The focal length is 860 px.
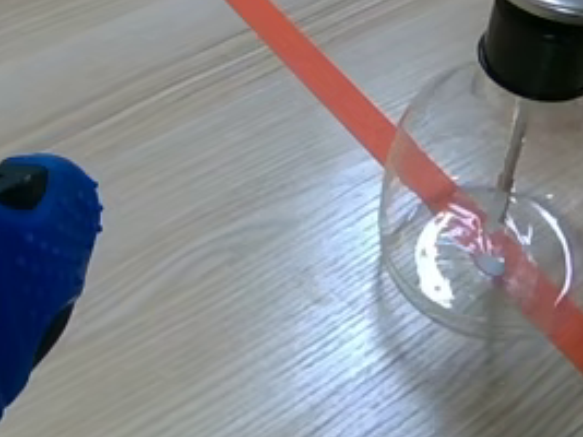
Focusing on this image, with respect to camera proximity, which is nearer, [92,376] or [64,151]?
[92,376]

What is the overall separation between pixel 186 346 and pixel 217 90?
138 mm

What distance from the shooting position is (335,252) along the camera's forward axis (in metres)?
0.36

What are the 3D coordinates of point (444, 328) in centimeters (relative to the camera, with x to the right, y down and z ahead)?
(6.1, 4.4, 34.0)

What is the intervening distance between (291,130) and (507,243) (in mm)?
142

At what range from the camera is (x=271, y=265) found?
1.186ft

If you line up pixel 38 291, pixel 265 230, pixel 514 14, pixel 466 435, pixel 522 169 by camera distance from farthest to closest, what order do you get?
pixel 265 230 → pixel 466 435 → pixel 522 169 → pixel 514 14 → pixel 38 291

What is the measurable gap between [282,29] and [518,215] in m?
0.20

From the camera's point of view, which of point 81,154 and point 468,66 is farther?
point 81,154

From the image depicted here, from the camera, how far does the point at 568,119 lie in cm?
26.5

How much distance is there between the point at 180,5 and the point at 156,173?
0.12 meters

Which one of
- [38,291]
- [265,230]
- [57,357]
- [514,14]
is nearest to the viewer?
[38,291]

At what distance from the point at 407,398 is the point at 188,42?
220 mm

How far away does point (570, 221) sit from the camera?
288 millimetres

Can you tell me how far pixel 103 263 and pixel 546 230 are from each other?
182mm

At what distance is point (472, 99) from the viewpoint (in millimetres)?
278

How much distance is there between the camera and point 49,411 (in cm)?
33.0

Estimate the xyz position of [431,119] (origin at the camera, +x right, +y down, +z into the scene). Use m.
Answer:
(0.049, -0.035, 0.294)

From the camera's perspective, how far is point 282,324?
34.5 centimetres

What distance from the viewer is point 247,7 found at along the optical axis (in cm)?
45.9

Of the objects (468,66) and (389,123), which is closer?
(468,66)

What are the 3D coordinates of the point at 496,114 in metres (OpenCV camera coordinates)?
(0.066, -0.033, 0.271)

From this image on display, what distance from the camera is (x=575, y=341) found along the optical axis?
0.33 meters
